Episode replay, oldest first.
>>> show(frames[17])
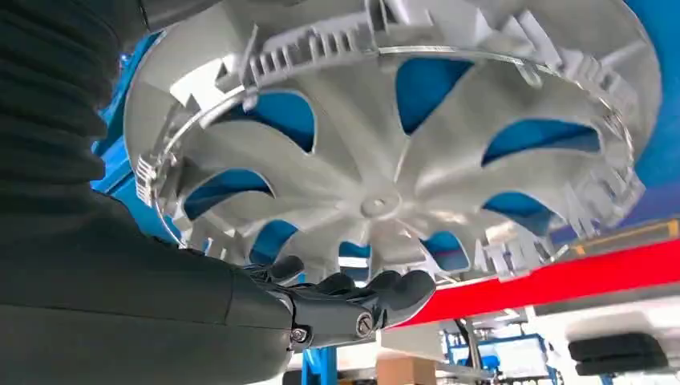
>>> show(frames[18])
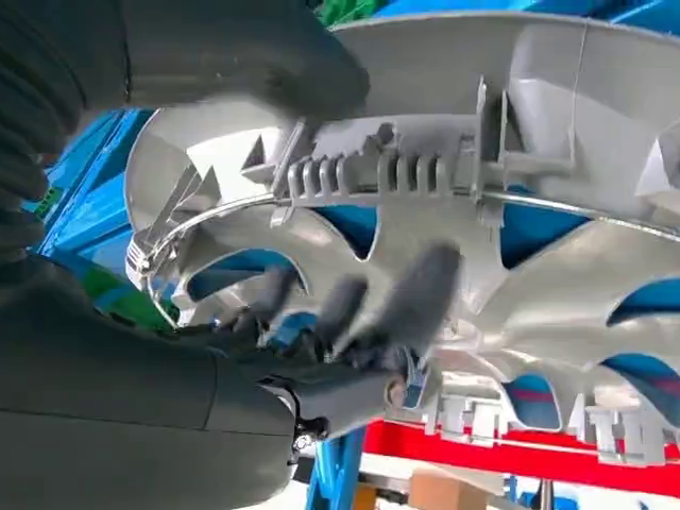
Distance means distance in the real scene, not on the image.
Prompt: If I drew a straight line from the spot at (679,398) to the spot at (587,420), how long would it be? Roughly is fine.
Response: approx. 7 cm

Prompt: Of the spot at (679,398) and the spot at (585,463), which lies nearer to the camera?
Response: the spot at (679,398)

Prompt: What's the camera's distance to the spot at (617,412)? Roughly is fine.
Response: approx. 30 cm

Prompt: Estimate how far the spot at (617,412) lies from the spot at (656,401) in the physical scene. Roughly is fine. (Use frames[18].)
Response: approx. 4 cm

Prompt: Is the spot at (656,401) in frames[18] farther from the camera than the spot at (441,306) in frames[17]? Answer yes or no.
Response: no

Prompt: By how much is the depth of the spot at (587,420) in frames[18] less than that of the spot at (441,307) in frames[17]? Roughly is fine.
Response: 18 cm

